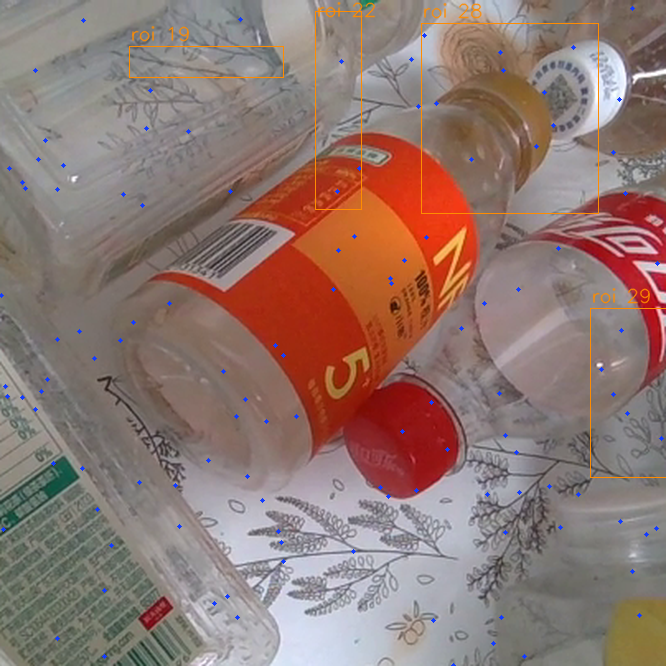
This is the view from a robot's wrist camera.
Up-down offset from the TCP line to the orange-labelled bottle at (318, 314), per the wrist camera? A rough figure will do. About 0.03 m up.
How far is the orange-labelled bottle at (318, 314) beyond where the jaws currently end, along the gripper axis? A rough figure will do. About 0.06 m, forward only.
